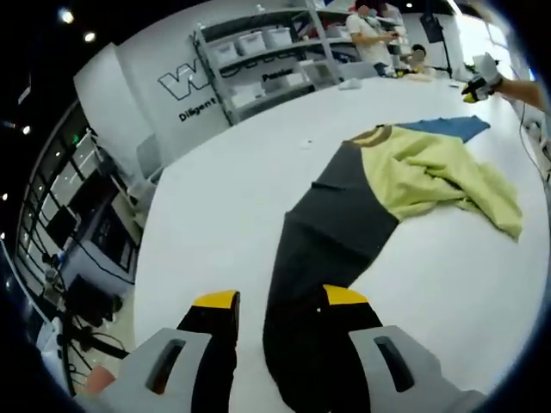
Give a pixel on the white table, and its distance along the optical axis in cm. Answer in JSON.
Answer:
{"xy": [214, 223], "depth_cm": 30.7}

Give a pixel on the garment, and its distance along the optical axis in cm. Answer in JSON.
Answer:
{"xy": [430, 168], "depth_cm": 20.8}

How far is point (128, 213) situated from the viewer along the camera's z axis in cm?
169.1

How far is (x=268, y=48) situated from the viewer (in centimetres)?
146.9

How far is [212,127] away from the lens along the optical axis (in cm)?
222.7

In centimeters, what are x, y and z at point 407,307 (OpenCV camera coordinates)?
(11.9, 9.4, 11.9)

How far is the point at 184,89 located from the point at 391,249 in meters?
2.633

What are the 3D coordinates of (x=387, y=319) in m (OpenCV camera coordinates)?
(0.098, 0.103, 0.120)

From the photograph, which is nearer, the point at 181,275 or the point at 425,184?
the point at 425,184

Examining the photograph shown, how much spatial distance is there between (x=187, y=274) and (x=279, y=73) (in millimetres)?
2882

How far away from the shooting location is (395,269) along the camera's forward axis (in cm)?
15.1

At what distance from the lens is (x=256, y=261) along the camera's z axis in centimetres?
22.2

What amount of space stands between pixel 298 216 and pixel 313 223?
0.089 ft

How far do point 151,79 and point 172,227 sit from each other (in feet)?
8.093

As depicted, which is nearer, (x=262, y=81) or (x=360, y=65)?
(x=360, y=65)

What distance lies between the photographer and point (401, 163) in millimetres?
220

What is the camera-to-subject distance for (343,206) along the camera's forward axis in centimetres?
23.1

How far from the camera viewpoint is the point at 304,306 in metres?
0.153

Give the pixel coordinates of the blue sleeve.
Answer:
(448,126)

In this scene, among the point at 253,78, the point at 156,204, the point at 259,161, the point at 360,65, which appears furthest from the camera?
the point at 253,78
